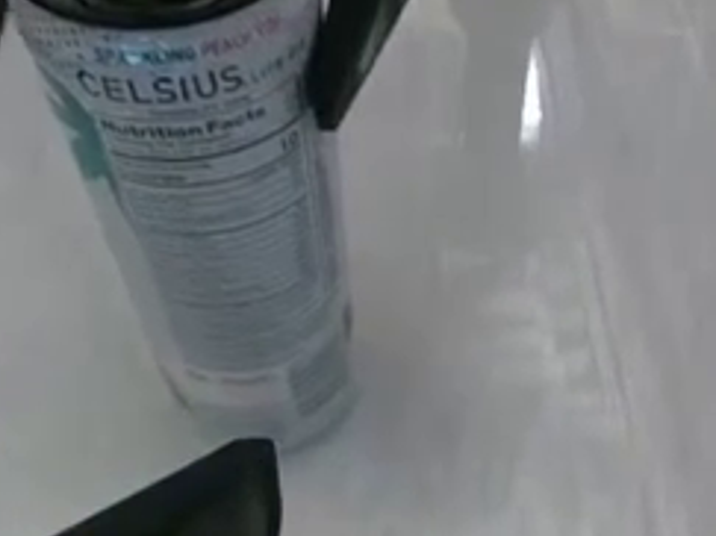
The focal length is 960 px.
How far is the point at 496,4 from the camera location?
1.381 feet

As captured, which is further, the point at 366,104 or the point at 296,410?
the point at 366,104

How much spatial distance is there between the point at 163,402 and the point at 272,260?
10.7cm

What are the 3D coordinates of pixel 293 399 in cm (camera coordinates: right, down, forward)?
(-1.6, 3.6, 26.6)

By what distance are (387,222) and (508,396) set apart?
0.082 meters

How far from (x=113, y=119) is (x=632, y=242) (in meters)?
0.206

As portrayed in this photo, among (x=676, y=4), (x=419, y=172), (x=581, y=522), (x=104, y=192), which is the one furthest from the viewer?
(x=676, y=4)

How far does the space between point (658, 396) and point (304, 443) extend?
0.111m

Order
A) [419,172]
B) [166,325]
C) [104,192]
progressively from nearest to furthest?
[104,192] → [166,325] → [419,172]

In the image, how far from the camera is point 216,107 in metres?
0.181

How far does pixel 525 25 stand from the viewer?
1.350ft

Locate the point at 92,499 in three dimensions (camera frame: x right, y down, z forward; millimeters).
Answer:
(-74, 67, 288)

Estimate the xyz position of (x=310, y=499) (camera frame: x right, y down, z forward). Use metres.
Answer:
(-0.013, 0.067, 0.283)

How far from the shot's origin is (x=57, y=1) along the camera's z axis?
175 mm

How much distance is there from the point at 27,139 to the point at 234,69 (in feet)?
0.749

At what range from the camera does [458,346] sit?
0.311 meters

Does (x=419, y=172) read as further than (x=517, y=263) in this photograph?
Yes

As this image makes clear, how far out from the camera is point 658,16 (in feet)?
1.352

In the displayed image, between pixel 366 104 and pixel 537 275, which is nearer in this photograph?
pixel 537 275

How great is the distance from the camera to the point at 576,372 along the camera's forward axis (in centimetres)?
30.2

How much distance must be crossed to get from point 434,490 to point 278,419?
5.0 centimetres

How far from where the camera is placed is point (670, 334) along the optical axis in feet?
1.011

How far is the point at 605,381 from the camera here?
0.299 m
